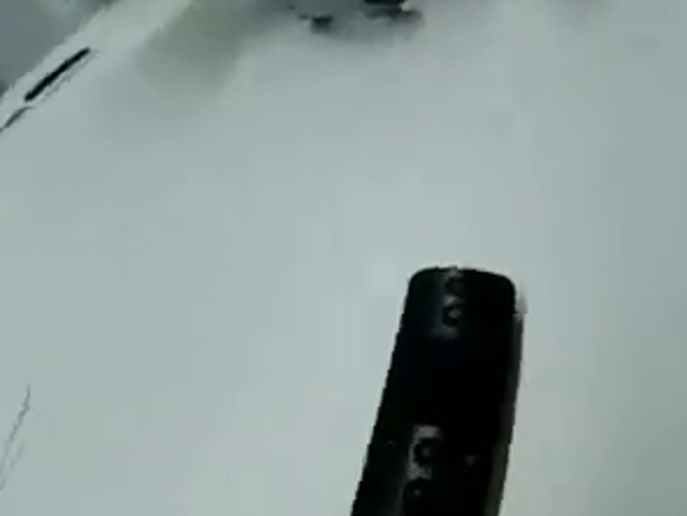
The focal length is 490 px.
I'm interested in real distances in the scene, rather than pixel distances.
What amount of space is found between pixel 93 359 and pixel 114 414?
3.8 cm

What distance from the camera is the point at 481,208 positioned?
212mm

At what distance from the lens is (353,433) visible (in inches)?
6.19

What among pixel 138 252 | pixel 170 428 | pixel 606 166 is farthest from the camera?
pixel 138 252

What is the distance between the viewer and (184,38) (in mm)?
483

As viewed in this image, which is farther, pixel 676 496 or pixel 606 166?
pixel 606 166

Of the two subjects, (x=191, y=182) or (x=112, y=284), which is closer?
(x=112, y=284)

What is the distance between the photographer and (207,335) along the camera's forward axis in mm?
201

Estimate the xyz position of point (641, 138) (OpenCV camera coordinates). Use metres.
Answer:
(0.158, -0.077, 0.227)

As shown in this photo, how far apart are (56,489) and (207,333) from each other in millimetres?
97

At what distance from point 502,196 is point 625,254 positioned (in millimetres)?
60

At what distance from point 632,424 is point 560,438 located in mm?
27

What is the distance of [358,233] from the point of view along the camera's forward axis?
8.56 inches

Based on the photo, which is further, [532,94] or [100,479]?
[532,94]

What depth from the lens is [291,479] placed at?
151 mm

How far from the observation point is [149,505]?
0.155m

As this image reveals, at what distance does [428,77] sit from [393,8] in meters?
0.099

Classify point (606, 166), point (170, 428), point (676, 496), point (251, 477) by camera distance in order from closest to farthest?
point (676, 496) → point (251, 477) → point (170, 428) → point (606, 166)

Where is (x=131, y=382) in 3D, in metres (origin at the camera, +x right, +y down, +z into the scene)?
(-0.093, 0.050, 0.195)

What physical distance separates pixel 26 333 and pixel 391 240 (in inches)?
8.16

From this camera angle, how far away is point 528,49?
0.303 meters

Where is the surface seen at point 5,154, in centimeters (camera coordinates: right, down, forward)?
(-36.7, -14.7, 45.5)

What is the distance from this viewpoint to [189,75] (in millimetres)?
397
